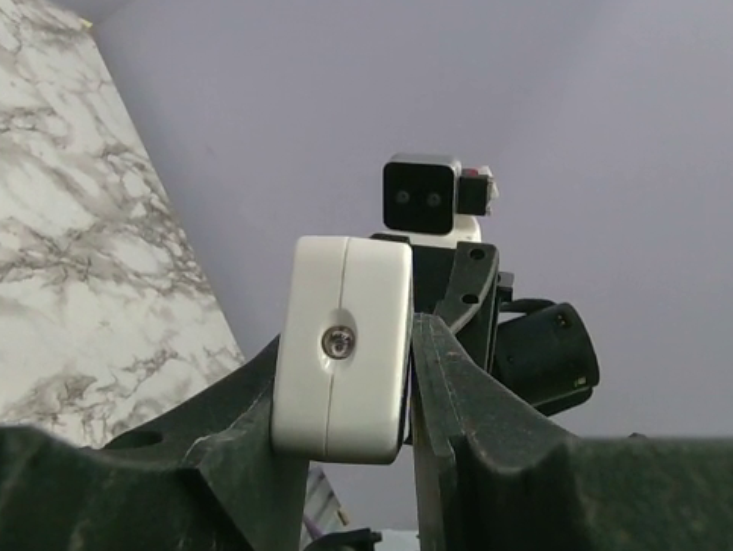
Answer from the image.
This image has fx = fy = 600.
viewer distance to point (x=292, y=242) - 85.4cm
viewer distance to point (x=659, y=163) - 74.1cm
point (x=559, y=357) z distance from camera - 36.8cm
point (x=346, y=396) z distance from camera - 9.5cm
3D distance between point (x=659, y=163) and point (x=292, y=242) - 50.5cm
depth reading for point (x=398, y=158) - 33.0cm
